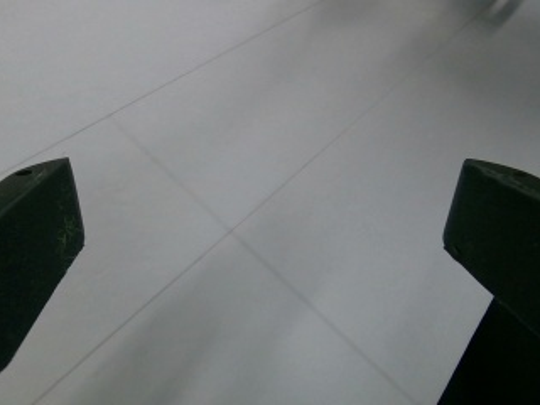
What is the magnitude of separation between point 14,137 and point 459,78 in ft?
0.912

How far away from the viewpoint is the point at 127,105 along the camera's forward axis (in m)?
0.194

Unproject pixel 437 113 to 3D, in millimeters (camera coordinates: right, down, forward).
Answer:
(105, -56, 238)

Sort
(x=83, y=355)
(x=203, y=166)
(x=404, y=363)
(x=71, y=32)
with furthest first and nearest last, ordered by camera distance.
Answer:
(x=71, y=32), (x=203, y=166), (x=404, y=363), (x=83, y=355)

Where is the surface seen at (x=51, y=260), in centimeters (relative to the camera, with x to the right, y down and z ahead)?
(-4.5, 1.2, 7.1)

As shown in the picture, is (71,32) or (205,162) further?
(71,32)

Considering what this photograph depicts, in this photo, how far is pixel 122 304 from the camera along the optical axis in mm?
142

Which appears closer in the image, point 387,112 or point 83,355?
point 83,355

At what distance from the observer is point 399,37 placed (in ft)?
0.902

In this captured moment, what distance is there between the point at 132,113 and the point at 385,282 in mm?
154

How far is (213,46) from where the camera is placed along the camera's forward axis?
9.12 inches

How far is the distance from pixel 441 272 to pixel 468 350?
1.40 inches

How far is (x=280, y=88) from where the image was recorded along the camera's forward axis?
22.3 cm

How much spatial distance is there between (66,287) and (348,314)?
0.118 meters

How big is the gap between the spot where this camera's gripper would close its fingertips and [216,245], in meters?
0.059

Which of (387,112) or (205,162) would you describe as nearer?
(205,162)

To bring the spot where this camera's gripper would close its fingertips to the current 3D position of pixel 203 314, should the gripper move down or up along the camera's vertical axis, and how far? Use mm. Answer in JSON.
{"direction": "down", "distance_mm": 39}

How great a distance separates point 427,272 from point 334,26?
185 mm

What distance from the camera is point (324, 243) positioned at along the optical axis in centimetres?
17.7

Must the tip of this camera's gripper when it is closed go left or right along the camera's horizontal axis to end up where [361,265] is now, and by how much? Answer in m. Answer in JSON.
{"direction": "right", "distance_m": 0.042}

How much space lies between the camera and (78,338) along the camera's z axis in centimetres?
13.1

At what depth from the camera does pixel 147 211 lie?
0.543 feet

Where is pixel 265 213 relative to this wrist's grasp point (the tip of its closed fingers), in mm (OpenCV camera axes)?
(-3, -1, 66)

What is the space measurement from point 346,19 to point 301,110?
10.7 centimetres

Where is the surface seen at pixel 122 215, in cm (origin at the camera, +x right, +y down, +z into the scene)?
(-6.7, 0.6, 16.1)

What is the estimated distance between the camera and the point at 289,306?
15.7 cm

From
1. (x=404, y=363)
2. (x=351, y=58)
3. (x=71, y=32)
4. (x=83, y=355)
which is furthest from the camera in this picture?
(x=351, y=58)
